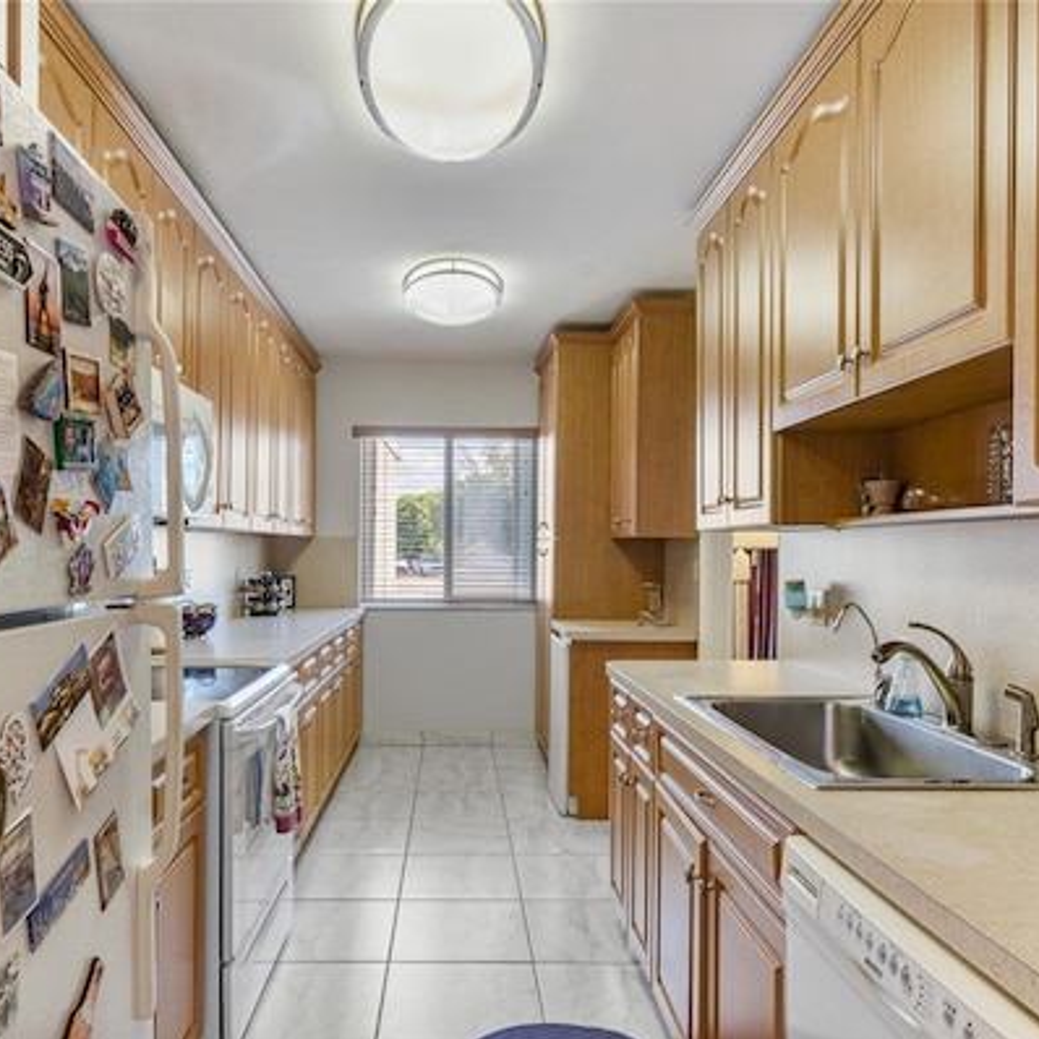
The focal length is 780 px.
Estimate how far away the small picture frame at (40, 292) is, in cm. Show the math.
Edge pixels: (43, 251), (43, 352)
Physical size ≈ 11.0 cm
Size in the image = 352 - 251 = 101 px
Distance = focal length · physical size / size in the image = 780 · 11.0 / 101 = 85.0 cm
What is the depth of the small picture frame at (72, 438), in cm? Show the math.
Edge pixels: (75, 413), (75, 468)
Physical size ≈ 6.4 cm
Size in the image = 468 - 413 = 55 px
Distance = focal length · physical size / size in the image = 780 · 6.4 / 55 = 90.8 cm
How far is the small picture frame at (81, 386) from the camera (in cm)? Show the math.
Edge pixels: (82, 353), (83, 413)
Physical size ≈ 7.0 cm
Size in the image = √((83 - 82)² + (413 - 353)²) = 60 px
Distance = focal length · physical size / size in the image = 780 · 7.0 / 60 = 91.0 cm
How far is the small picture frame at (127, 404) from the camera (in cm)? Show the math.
Edge pixels: (115, 370), (131, 437)
Physical size ≈ 9.2 cm
Size in the image = √((131 - 115)² + (437 - 370)²) = 69 px
Distance = focal length · physical size / size in the image = 780 · 9.2 / 69 = 104.0 cm
